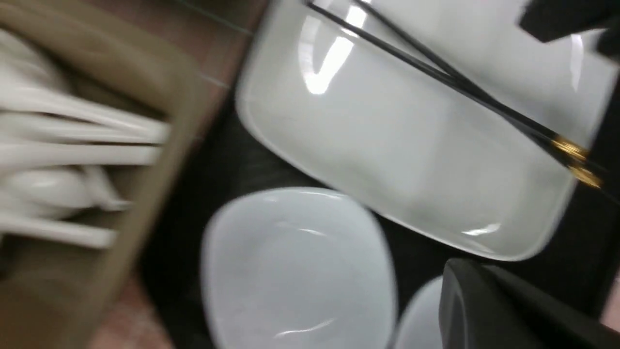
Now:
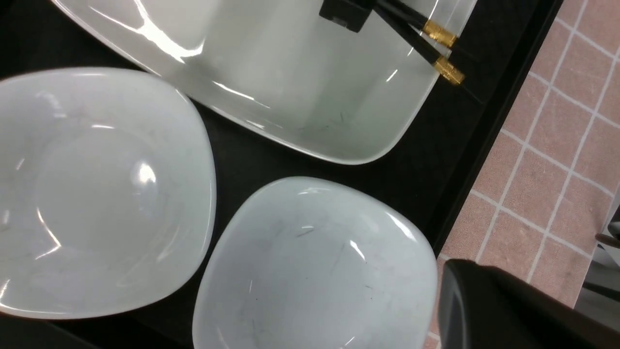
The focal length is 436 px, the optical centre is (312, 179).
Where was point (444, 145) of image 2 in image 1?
[583, 241]
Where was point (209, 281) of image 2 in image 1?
out of view
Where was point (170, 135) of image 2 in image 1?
[351, 236]
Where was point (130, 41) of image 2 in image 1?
[320, 164]
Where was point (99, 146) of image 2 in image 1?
[298, 244]
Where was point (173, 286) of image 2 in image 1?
out of view
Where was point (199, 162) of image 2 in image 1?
[377, 260]
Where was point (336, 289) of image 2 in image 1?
out of view
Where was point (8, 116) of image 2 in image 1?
[242, 225]
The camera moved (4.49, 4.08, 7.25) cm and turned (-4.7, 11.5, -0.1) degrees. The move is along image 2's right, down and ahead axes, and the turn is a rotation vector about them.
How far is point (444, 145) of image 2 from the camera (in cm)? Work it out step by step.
Match in image 1: (583, 241)
Lens distortion: small
Without the rotation = (583, 241) rotated by (4.7, -11.5, 0.1) degrees = (472, 201)
Shift in y = 201 − 145 = 56 px
Pixels from centre = 201 − 179 = 22 px
Depth = (focal length × move down − pixels from centre × move ahead) / shift = (436 × 4.08 − 22 × 7.25) / 56 = (1778.88 − 159.5) / 56 = 1619.38 / 56 = 28.9 cm
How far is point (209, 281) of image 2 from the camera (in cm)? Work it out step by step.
Match in image 1: out of view, so can't triangulate
Depth ≈ 23.9 cm
